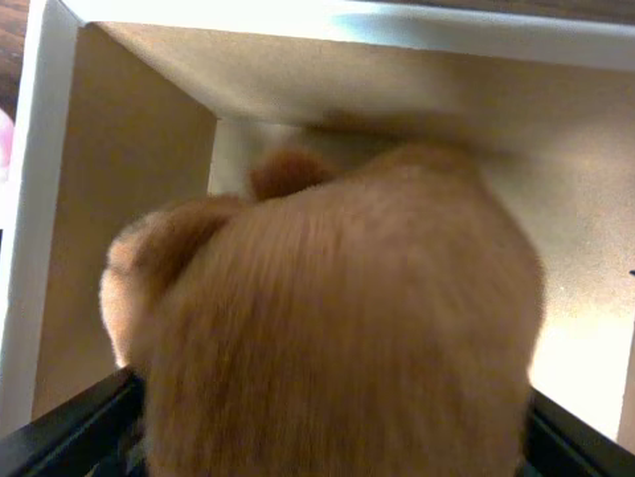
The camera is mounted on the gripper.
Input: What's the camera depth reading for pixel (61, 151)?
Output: around 9.6 cm
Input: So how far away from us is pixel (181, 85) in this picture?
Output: around 14.1 cm
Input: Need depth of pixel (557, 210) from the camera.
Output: around 17.1 cm
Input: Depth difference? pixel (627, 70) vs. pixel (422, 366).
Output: around 2.4 cm
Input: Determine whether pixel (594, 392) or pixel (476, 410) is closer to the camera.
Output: pixel (476, 410)
